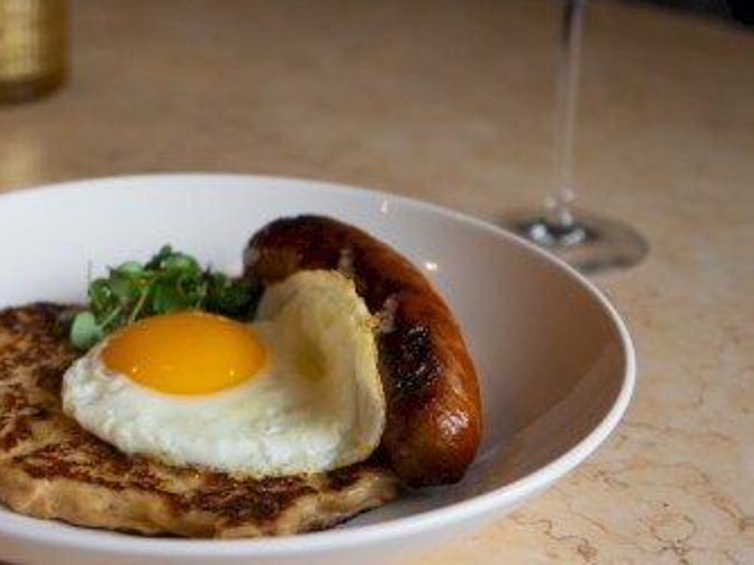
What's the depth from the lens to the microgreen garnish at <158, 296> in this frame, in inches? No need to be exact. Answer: about 28 inches
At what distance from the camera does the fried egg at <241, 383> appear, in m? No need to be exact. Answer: about 0.66 metres
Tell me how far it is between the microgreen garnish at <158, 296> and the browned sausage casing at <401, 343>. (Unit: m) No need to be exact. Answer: about 0.10 metres
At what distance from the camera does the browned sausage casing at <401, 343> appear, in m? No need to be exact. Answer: about 0.64 metres
